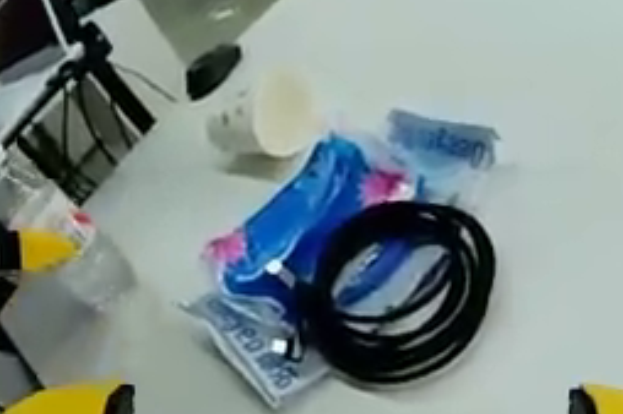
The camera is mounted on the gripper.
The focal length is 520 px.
The paper cup at x=266, y=118 has a width of 6.5 cm.
At full length, the paper cup at x=266, y=118 measures close to 9.4 cm.
The paper cup at x=266, y=118 is at a depth of 43.3 cm.
